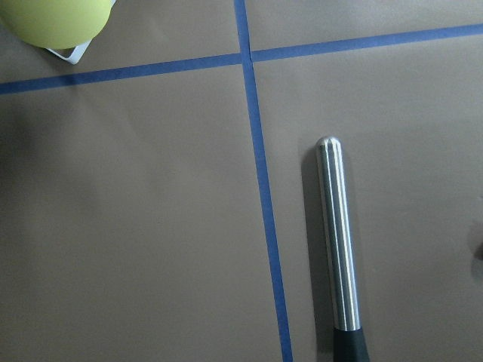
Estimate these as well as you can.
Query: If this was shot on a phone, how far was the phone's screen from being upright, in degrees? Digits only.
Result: 86
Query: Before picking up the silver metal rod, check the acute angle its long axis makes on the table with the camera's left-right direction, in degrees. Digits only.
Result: 84
